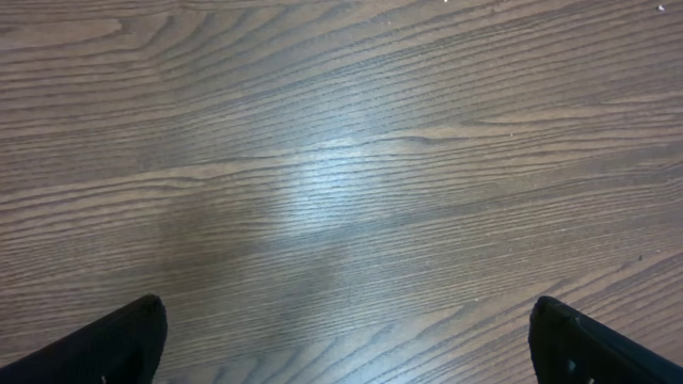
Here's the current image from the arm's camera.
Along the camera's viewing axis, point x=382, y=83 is 0.305 m out.
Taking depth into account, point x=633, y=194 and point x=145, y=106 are 0.463 m apart.
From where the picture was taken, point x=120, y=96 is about 0.266 m away.
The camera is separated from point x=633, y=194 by 0.350 m.
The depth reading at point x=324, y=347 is 0.289 m.
